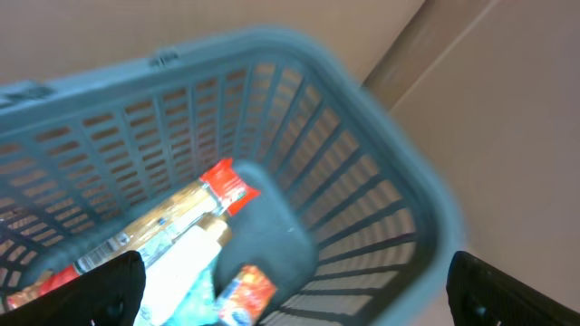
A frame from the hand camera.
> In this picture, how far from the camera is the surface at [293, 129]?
I'd estimate 39.5 centimetres.
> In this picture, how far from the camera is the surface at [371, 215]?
I'd estimate 34.6 centimetres.
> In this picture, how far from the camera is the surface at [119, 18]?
I'd estimate 29.0 centimetres.
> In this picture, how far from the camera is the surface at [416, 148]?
I'd estimate 68.4 centimetres.
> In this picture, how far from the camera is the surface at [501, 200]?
I'd estimate 54.6 centimetres.
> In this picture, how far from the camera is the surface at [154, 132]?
I'd estimate 32.0 centimetres.
